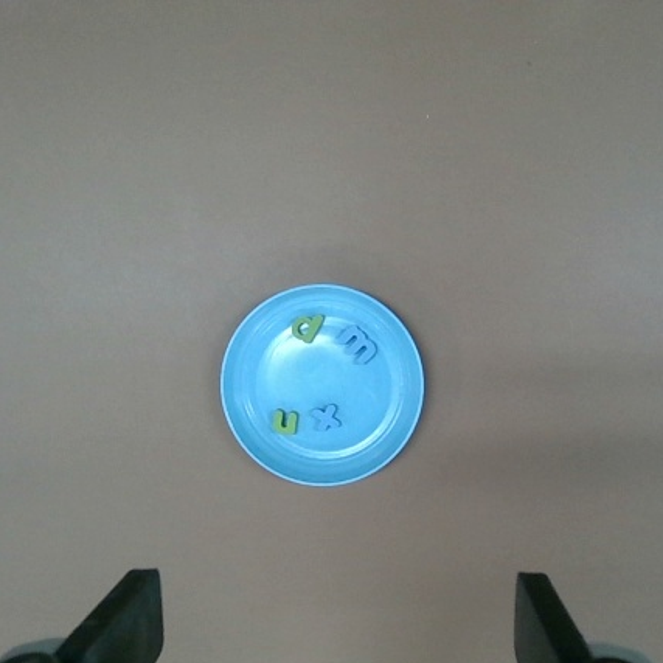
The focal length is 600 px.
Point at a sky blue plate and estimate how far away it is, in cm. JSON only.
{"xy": [320, 379], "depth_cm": 61.0}
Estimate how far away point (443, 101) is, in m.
0.586
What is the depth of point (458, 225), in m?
0.599
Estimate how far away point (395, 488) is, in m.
0.627
